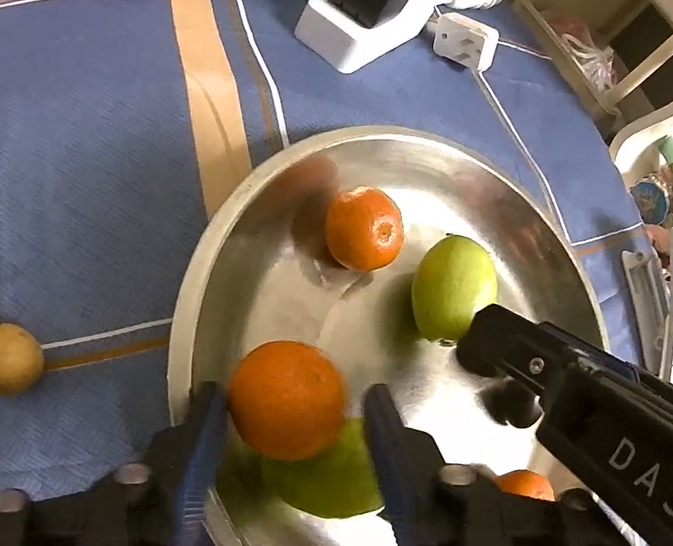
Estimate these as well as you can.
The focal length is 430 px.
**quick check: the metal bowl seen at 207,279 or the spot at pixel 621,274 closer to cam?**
The metal bowl seen at 207,279

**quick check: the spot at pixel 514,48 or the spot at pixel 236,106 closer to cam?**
The spot at pixel 236,106

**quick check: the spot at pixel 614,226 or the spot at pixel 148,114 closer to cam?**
The spot at pixel 148,114

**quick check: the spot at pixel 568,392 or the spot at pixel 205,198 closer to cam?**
The spot at pixel 568,392

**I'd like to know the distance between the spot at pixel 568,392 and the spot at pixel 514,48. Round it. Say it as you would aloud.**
Forty-four centimetres

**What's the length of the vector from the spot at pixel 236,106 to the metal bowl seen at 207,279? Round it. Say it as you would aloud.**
Eleven centimetres

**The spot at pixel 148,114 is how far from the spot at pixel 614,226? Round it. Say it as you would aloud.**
Thirty-eight centimetres

